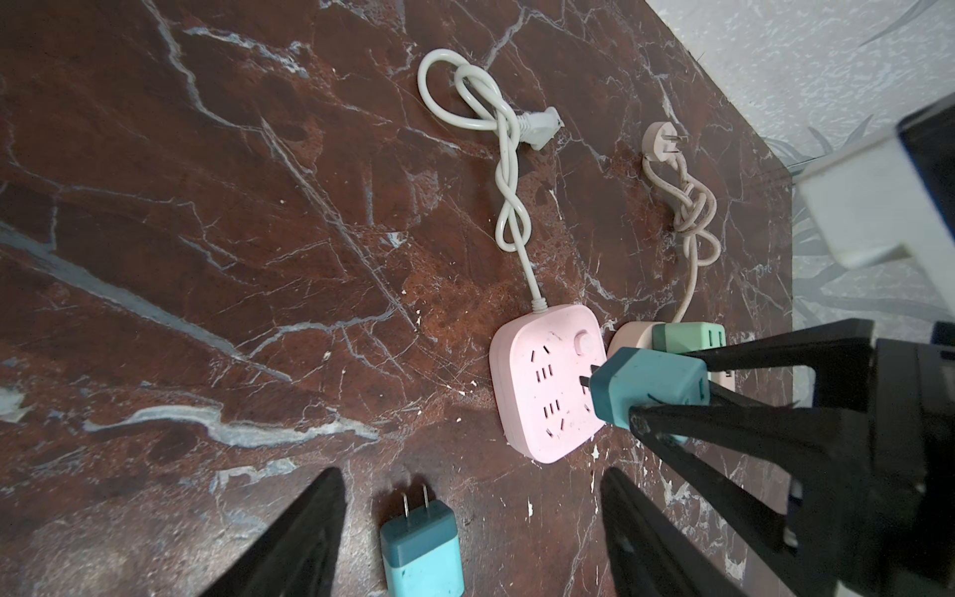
Operator: If a vertical line through the gripper splits the frame and I delete the piece lacking the plug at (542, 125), is it the right or left piece that gets deleted?
[A] right
[B] left
Robot: B
Operator: If you rotated this photo by 180 degrees, would the pink power strip be the higher of the two, compared with the plug?
[A] yes
[B] no
Robot: A
